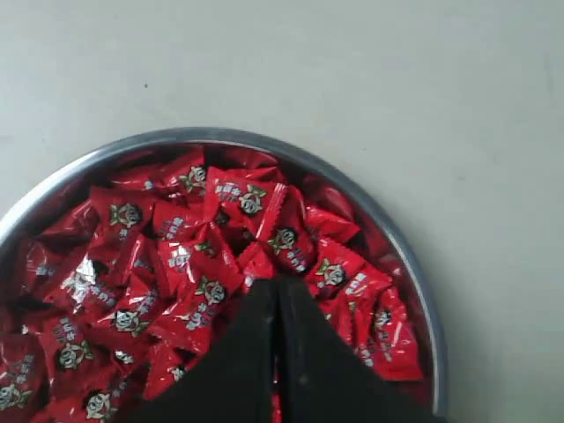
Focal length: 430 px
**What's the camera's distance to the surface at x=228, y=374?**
It's about 7.1 cm away.

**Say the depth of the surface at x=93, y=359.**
It's 21.7 cm away.

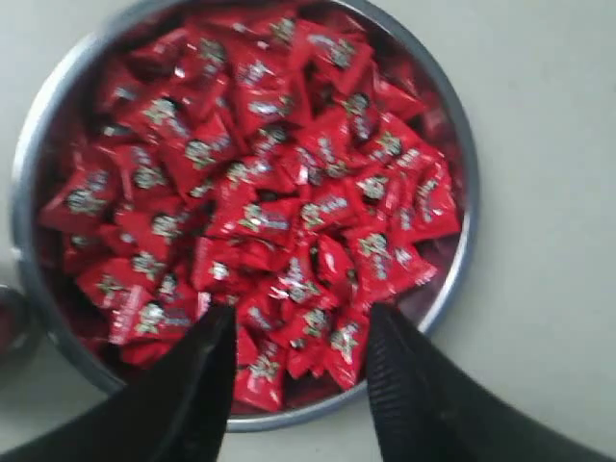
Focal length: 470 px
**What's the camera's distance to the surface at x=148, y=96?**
It's about 24.6 cm away.

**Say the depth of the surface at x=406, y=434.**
It's 8.6 cm away.

